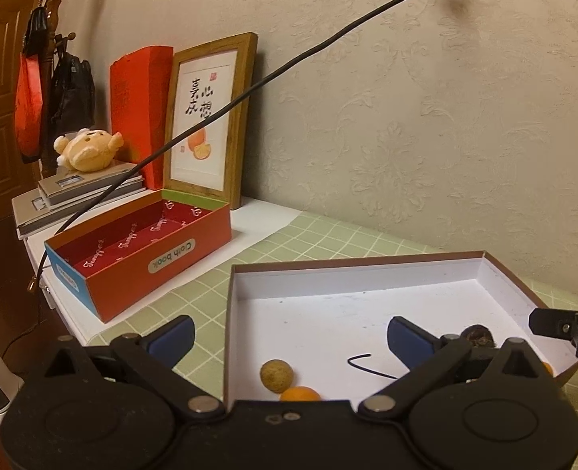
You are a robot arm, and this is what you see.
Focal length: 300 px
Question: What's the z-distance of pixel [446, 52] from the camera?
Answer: I'd say 341 mm.

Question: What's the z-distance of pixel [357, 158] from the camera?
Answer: I'd say 491 mm.

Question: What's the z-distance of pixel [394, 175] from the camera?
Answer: I'd say 465 mm.

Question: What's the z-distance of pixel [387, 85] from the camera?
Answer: I'd say 416 mm.

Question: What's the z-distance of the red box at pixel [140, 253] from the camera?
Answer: I'd say 307 mm.

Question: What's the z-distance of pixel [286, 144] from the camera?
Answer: I'd say 560 mm.

